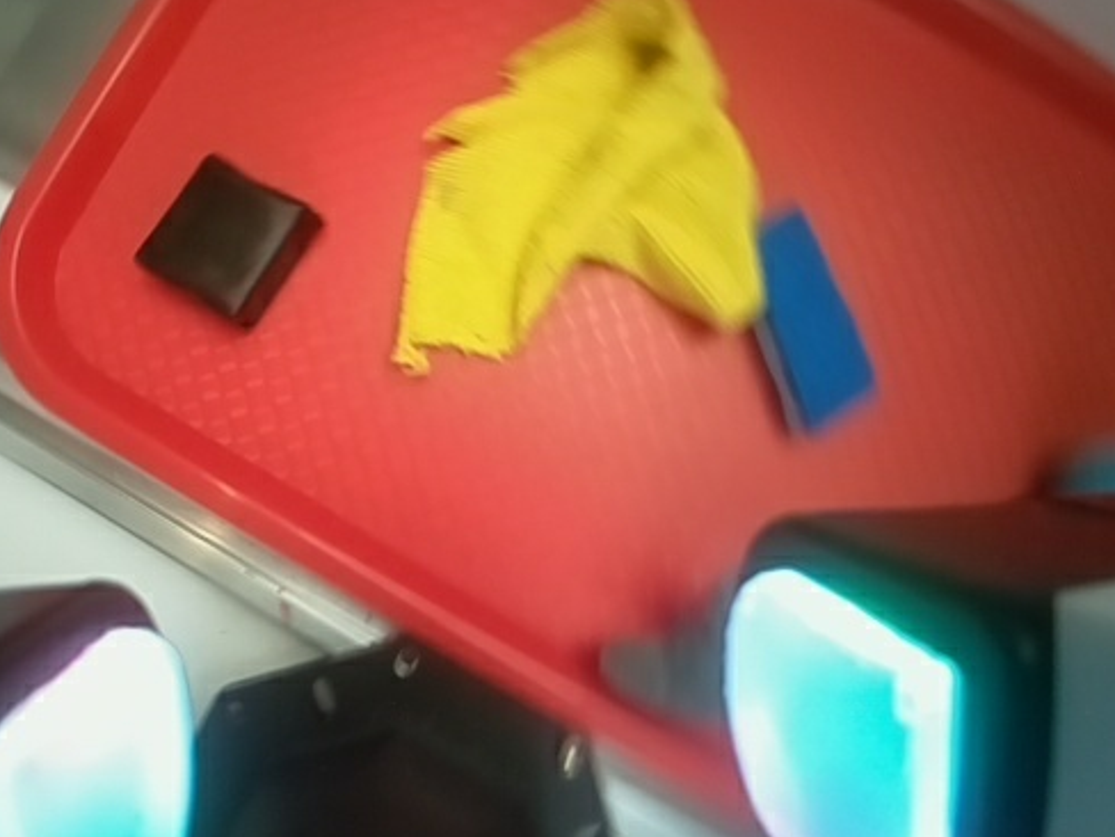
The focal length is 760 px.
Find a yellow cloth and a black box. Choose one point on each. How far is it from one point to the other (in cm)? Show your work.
Yellow cloth: at (595, 170), depth ≈ 24.4 cm
Black box: at (229, 236), depth ≈ 24.1 cm
Gap across the image ≈ 12.0 cm
Depth gap = 24.4 - 24.1 = 0.3 cm
Straight-line distance = √(gap across the image² + depth gap²) = √(12.0² + 0.3²) = 12.0 cm
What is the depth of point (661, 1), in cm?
23.7
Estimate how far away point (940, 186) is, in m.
0.266
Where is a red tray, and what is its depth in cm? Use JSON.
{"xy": [524, 472], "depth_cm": 25.2}
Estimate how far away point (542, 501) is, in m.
0.251
